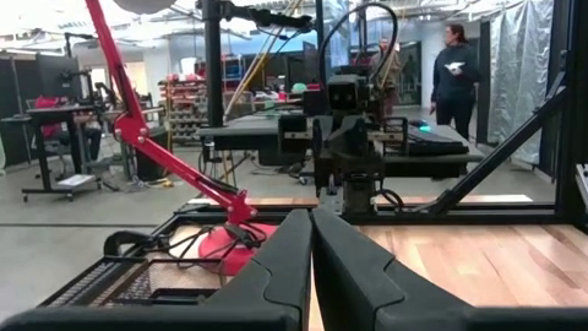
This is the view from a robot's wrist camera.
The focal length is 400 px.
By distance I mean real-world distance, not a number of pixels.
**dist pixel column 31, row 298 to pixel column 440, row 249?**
That's roughly 1964 millimeters.

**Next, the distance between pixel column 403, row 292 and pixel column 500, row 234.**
It's about 703 millimeters.

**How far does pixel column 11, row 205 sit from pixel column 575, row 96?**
Straight line: 3674 millimeters.

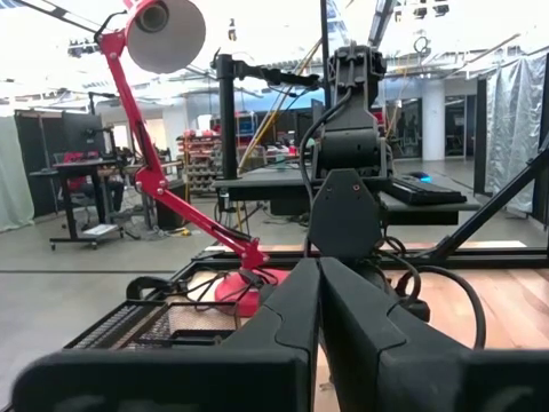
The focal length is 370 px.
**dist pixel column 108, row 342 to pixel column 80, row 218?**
That's roughly 3942 millimeters.

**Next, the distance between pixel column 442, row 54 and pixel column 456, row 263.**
It's about 4149 millimeters.

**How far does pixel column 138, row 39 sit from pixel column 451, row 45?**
Straight line: 4411 millimeters.

